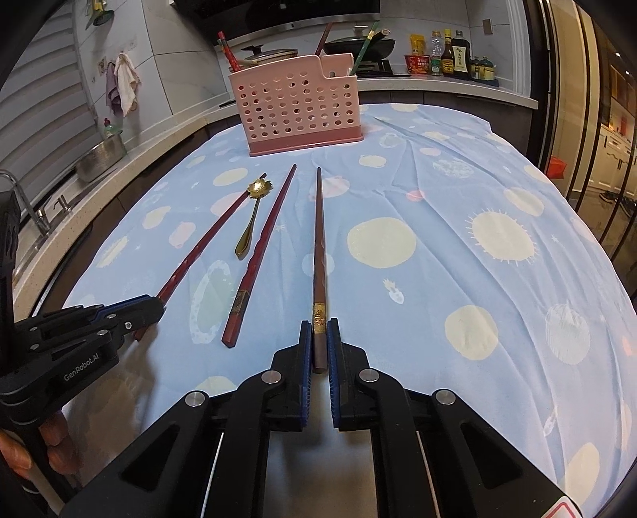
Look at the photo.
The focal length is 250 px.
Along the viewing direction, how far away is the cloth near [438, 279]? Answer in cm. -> 15 cm
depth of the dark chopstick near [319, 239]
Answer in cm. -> 18 cm
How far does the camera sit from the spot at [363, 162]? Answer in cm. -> 28 cm
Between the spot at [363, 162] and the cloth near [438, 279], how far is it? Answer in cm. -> 19 cm
